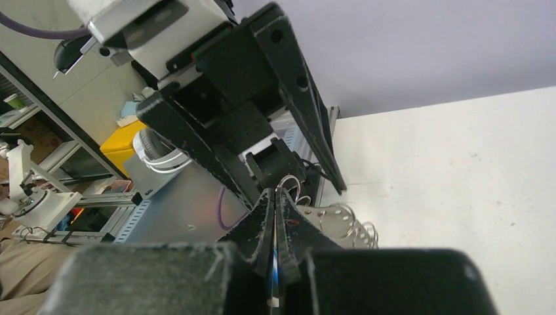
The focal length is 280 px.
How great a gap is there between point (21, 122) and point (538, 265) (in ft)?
9.300

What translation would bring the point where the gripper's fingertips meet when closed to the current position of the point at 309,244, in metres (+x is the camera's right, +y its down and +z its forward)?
(0.010, 0.005, -0.071)

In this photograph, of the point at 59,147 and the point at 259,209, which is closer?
the point at 259,209

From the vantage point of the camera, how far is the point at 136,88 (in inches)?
107.02

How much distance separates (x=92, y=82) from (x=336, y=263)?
2.884 m

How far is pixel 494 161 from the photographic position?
1.453 feet

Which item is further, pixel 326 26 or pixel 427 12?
pixel 326 26

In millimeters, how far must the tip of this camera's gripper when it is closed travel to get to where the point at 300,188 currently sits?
358

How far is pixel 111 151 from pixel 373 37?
235.1cm

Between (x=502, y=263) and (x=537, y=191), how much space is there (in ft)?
0.409

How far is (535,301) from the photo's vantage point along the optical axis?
306 mm

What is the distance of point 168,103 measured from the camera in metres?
0.166

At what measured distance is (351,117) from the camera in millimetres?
667

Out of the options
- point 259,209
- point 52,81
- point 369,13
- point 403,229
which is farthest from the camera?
point 52,81

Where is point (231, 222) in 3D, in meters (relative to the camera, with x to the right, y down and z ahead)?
(-0.095, 0.127, 0.571)

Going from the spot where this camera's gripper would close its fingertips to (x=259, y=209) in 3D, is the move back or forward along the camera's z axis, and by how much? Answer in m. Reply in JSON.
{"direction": "back", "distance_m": 0.040}

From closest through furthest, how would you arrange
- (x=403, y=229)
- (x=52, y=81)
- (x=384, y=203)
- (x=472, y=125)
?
(x=403, y=229)
(x=384, y=203)
(x=472, y=125)
(x=52, y=81)

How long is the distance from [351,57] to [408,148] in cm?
24.1

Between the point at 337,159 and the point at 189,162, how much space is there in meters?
0.397

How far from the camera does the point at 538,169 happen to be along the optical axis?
0.408 meters

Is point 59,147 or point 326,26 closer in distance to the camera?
point 326,26

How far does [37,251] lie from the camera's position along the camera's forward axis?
0.723 meters

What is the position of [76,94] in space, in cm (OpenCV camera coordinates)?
(-162.4, -52.8, 225.3)

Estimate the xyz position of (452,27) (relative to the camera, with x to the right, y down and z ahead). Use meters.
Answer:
(0.330, -0.250, 0.532)

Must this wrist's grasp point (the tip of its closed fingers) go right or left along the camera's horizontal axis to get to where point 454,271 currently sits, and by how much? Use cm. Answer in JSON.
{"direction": "right", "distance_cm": 2.1}

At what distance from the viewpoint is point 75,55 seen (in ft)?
1.733

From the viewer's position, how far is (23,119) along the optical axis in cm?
207.7
